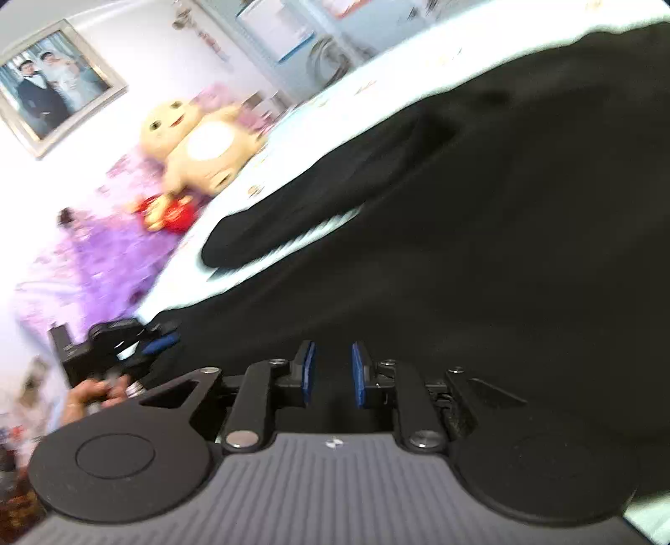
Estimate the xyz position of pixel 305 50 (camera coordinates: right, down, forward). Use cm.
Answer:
(-23.5, -174.0, 193.9)

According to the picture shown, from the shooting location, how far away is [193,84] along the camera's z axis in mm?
1606

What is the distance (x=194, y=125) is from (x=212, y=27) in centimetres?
148.9

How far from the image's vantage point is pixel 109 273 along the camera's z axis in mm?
965

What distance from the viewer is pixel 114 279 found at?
0.963m

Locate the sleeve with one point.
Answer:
(318, 209)

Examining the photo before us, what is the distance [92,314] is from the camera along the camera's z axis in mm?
911

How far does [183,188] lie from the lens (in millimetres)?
1214

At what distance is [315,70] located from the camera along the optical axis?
206.9cm

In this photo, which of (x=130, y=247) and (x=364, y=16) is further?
(x=364, y=16)

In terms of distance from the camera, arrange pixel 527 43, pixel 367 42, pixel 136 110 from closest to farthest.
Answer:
1. pixel 527 43
2. pixel 136 110
3. pixel 367 42

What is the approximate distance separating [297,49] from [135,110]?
4.377 ft

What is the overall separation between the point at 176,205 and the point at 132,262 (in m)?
0.309

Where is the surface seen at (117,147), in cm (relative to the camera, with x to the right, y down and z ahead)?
(-113.1, -66.1, 121.2)

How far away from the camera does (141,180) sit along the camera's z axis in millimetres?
1170

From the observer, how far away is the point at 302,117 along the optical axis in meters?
1.481

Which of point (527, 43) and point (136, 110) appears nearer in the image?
point (527, 43)

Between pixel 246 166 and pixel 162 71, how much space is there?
1.076m
